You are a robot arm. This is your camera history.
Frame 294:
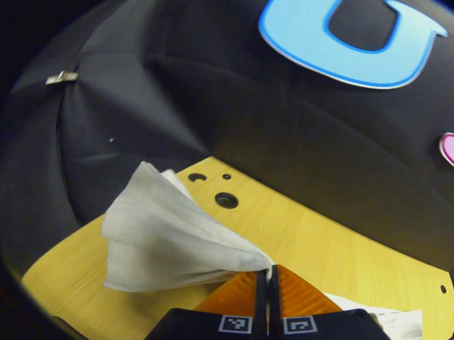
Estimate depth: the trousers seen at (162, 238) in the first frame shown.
~6 in
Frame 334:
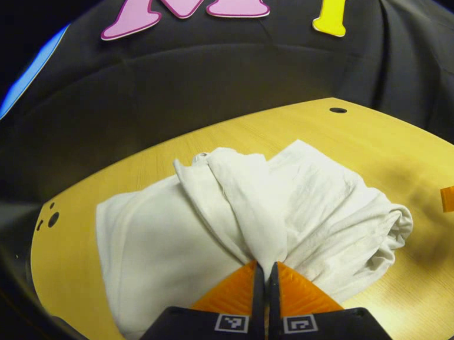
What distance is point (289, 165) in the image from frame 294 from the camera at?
~16 in
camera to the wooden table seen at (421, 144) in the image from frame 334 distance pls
~11 in
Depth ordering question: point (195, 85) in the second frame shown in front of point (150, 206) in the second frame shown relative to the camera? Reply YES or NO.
NO
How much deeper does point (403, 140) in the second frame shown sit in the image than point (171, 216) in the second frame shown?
~5 in
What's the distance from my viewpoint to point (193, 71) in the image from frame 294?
~15 in
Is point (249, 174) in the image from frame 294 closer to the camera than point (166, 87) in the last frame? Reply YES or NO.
NO
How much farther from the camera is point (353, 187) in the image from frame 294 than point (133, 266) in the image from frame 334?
8 in
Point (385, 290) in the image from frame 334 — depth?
~4 in
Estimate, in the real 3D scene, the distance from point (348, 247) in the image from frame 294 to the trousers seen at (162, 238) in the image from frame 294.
~17 in
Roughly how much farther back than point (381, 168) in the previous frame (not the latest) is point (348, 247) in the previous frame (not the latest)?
~3 in
